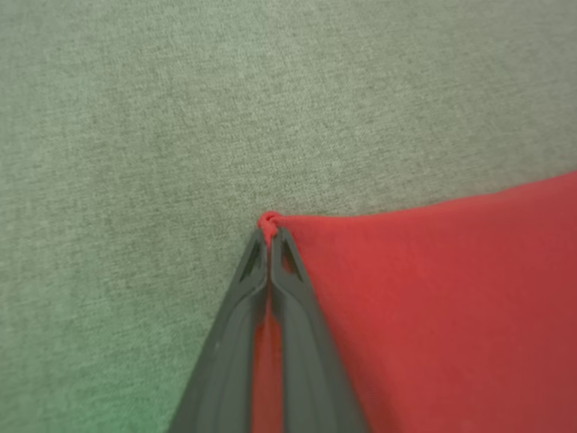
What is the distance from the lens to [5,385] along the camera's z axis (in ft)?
0.240

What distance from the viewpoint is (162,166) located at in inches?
3.65

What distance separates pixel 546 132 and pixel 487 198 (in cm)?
4.3

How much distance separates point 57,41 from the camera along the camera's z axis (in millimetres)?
99

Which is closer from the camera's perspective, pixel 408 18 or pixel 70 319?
pixel 70 319

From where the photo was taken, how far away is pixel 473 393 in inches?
3.49

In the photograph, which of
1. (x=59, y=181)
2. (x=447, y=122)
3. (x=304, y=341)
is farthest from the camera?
(x=447, y=122)

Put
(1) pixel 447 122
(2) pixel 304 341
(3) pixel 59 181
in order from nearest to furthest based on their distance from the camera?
(2) pixel 304 341 → (3) pixel 59 181 → (1) pixel 447 122

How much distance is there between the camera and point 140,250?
0.283 feet

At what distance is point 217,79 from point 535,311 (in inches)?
5.33

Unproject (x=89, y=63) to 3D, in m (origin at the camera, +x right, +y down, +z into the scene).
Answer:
(-0.071, -0.055, 0.098)

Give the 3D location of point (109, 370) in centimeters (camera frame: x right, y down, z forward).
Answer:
(-5.3, 4.6, 7.9)

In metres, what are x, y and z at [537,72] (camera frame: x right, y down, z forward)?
(0.105, -0.061, 0.127)

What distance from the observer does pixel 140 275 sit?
8.5 cm

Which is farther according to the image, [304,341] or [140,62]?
[140,62]

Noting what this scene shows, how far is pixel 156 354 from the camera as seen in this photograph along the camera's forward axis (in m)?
0.081

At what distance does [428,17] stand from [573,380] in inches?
5.74

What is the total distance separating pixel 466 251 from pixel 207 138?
9.6 centimetres

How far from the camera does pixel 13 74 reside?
0.093 meters

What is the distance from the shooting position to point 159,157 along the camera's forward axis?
0.306ft

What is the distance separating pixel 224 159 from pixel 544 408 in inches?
5.15

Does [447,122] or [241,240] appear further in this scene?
[447,122]

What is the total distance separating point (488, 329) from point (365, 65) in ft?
0.336
